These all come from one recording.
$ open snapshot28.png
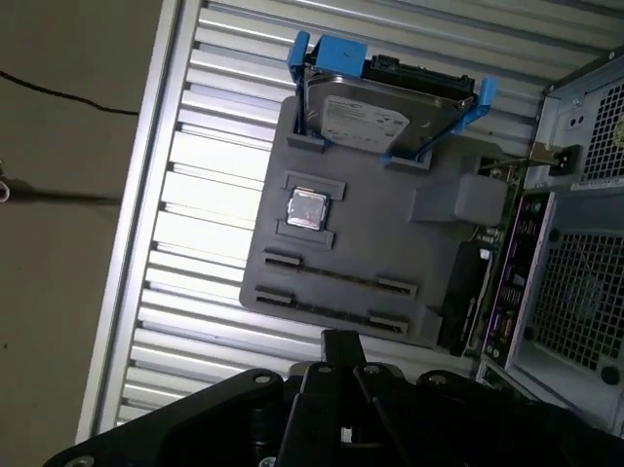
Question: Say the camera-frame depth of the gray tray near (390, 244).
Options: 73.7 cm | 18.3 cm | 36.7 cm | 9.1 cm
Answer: 36.7 cm

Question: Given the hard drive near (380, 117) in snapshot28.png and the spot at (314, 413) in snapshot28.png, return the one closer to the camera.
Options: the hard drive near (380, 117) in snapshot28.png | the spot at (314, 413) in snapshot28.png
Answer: the spot at (314, 413) in snapshot28.png

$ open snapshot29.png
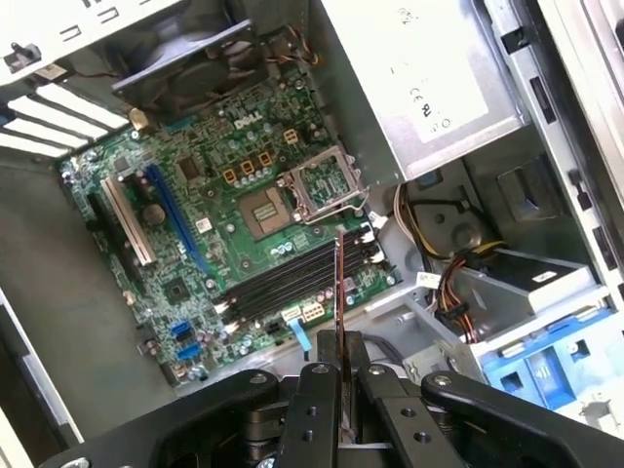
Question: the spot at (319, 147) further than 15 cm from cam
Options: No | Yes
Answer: Yes

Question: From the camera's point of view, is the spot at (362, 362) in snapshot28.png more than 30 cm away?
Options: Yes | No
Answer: No

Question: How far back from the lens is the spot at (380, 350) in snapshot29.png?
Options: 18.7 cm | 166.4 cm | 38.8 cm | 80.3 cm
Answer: 38.8 cm

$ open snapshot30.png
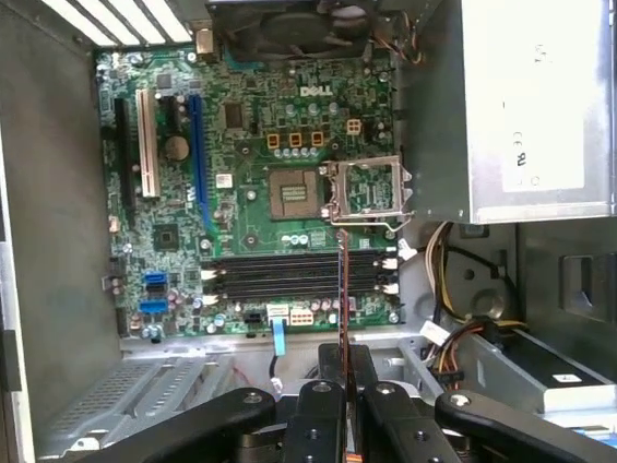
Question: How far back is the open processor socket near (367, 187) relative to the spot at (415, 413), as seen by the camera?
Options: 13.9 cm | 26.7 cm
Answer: 26.7 cm

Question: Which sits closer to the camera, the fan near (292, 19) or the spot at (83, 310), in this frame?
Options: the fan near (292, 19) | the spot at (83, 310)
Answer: the fan near (292, 19)

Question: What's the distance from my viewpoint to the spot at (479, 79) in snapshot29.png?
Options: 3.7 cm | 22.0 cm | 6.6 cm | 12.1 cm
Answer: 22.0 cm

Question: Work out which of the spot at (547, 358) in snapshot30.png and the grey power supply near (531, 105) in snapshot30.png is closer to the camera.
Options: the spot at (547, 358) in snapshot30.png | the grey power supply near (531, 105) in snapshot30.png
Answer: the grey power supply near (531, 105) in snapshot30.png

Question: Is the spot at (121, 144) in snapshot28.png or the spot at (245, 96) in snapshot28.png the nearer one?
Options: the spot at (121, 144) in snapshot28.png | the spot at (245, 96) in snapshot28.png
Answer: the spot at (245, 96) in snapshot28.png

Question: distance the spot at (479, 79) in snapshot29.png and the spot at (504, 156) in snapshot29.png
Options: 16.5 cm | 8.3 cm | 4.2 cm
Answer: 8.3 cm

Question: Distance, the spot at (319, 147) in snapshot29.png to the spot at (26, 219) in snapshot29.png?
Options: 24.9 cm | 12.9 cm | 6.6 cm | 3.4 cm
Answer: 24.9 cm

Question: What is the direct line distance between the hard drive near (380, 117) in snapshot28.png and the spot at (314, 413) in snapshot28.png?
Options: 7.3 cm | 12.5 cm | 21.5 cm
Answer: 21.5 cm

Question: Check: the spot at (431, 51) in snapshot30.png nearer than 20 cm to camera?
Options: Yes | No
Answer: No

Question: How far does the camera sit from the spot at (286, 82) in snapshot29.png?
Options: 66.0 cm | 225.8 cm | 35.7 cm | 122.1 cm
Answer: 35.7 cm

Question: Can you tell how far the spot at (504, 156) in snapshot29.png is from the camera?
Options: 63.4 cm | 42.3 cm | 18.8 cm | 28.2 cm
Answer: 28.2 cm

